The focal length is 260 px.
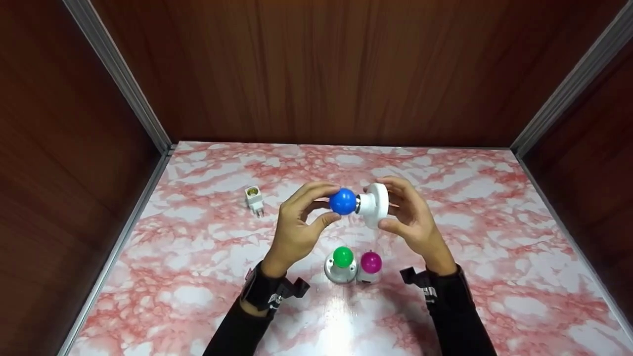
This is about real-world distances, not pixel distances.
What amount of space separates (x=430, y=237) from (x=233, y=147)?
0.67 m

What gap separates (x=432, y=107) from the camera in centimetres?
77.9

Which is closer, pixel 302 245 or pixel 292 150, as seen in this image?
pixel 302 245

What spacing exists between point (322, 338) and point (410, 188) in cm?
34.9

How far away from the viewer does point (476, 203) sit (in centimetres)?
72.3

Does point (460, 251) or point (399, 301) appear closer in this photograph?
point (399, 301)

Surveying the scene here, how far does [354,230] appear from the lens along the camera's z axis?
0.67 meters

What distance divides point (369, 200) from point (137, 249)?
1.904 ft

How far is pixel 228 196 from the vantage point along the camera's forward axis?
29.05 inches

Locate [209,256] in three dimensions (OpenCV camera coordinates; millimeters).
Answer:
(-245, 184, 626)

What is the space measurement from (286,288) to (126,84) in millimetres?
685

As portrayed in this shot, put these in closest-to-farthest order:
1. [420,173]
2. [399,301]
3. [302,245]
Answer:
1. [302,245]
2. [399,301]
3. [420,173]

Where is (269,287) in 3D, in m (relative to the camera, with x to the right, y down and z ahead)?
(-0.064, 0.164, 0.399)

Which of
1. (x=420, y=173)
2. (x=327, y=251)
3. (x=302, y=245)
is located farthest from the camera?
(x=420, y=173)

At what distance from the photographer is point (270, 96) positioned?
0.76m

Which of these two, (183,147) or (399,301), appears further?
(183,147)

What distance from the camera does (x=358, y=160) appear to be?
2.696ft

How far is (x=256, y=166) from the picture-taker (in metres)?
0.81

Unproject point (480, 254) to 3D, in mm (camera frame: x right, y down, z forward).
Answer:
(409, 180, 628)

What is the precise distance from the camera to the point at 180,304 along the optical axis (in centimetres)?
55.7

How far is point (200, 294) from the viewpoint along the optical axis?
569 millimetres

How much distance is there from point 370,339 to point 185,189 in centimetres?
61.0

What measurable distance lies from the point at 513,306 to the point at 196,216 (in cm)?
77.0
